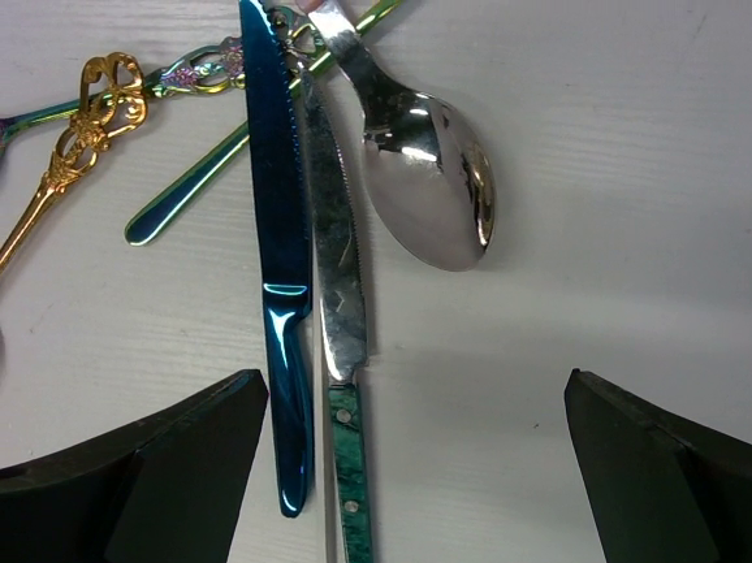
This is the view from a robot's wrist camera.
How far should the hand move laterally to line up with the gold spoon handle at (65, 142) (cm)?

It's 13.4 centimetres to the left.

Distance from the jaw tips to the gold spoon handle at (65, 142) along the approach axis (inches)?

Around 3.7 inches to go.

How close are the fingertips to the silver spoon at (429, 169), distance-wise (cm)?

About 6.5 centimetres.

